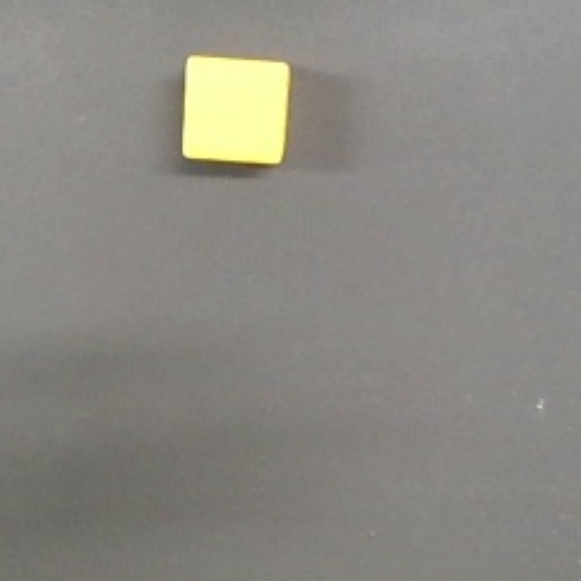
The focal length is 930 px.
The block at [236, 99] — how wide is it in reality? roughly 5 cm
